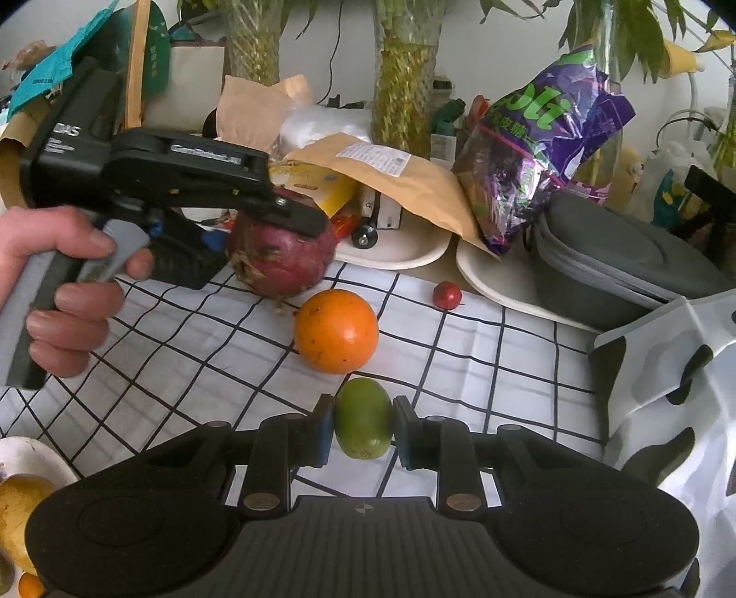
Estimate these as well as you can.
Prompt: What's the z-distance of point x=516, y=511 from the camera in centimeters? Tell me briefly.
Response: About 5.1 centimeters from the camera.

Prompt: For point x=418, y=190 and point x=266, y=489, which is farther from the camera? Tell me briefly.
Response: Point x=418, y=190 sits farther back.

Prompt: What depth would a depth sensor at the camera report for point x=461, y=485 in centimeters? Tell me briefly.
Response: Point x=461, y=485 sits about 6.3 centimeters away.

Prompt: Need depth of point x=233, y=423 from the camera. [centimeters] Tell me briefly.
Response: About 19.3 centimeters from the camera.

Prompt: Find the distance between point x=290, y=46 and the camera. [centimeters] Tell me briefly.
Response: About 74.4 centimeters from the camera.

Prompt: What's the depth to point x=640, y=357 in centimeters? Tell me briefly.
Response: Depth: 16.9 centimeters.

